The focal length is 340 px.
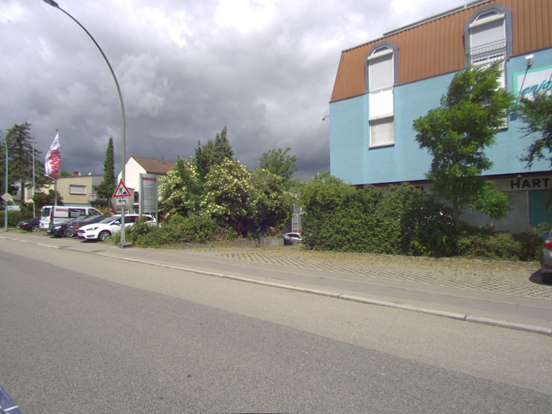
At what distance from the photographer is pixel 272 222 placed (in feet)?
74.6

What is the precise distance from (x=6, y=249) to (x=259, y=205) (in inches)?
494

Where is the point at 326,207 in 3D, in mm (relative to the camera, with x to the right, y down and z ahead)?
(2400, 29, 16558)

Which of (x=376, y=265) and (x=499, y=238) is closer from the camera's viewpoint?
(x=376, y=265)

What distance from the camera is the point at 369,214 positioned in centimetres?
1540

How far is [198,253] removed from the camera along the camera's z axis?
12.9 meters

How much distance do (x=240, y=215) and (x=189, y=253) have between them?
743 cm

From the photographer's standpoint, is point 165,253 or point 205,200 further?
point 205,200

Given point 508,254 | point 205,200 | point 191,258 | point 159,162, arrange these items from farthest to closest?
1. point 159,162
2. point 205,200
3. point 508,254
4. point 191,258

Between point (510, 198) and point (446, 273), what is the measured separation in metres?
5.21

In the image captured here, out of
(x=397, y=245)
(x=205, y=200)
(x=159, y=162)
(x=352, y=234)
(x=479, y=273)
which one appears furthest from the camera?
(x=159, y=162)

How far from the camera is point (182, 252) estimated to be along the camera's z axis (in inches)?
508

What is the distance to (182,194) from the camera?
72.1 feet

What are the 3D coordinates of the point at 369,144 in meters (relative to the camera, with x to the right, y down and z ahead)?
(5.00, -3.31, 18.88)

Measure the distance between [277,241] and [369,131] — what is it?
8.41m

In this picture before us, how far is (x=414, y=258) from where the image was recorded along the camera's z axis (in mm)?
13381

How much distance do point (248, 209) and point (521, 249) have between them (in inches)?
491

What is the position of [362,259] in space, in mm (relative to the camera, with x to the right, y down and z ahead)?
(3005, 1775, 12246)

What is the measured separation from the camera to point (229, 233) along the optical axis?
18.7 meters

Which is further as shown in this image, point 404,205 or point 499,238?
point 404,205

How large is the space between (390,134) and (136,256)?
13654 millimetres

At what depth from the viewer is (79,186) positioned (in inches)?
1872

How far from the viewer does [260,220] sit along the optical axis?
2096 centimetres
